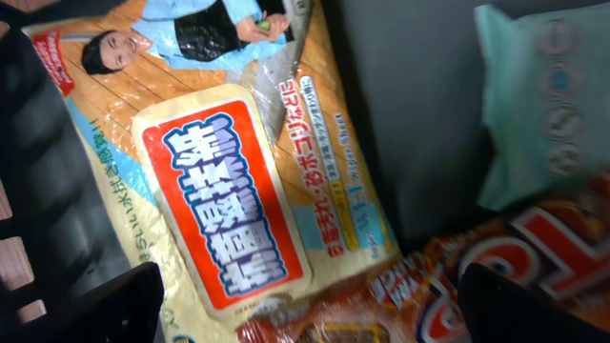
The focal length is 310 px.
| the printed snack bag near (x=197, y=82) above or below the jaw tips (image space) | above |
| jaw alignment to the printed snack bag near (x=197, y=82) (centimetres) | left 4, up 5 |
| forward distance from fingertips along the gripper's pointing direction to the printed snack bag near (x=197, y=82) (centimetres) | 5 |
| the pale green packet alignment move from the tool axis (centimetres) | right 9, up 6 |
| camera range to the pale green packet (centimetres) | 12 |
